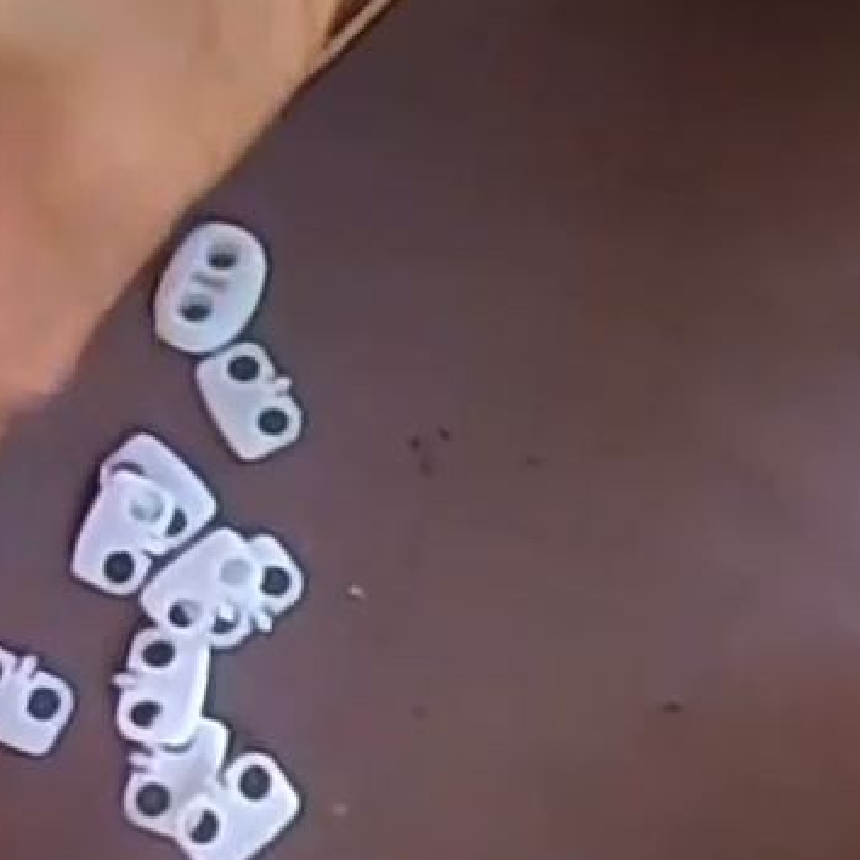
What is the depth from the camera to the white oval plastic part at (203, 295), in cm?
31.0
